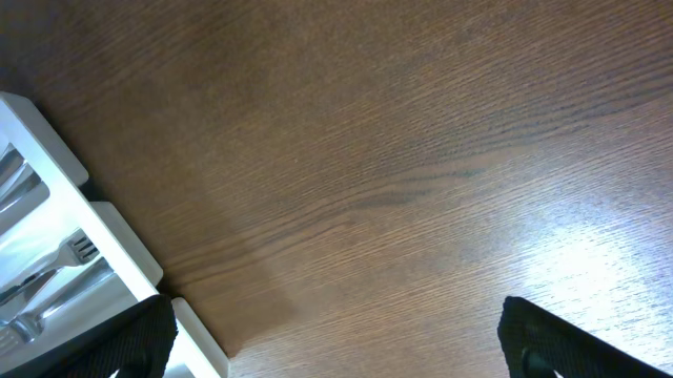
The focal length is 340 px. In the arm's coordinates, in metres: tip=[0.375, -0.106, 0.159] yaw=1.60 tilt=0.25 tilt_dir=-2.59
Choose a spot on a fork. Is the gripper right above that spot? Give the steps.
Fork: at (24, 329)
Going straight down, the gripper lands at: (362, 187)
Offset right in the picture ~ -0.326 m
Offset up in the picture ~ -0.152 m
Picture right, in the arm's axes = (cos(yaw), sin(yaw)) = (cos(1.60), sin(1.60)) = (-0.029, 1.000)
Picture up, in the arm's axes = (-sin(yaw), cos(yaw)) = (-1.000, -0.029)
Move = offset right * picture right + offset up * picture up = -0.326 * (-0.029, 1.000) + (-0.152) * (-1.000, -0.029) = (0.161, -0.322) m
New position = tip + move = (0.375, -0.106) + (0.161, -0.322) = (0.536, -0.428) m
Distance to move = sqrt(0.161**2 + (-0.322)**2) = 0.360 m
Lined up (within 0.02 m)? 0.360 >= 0.02, so no
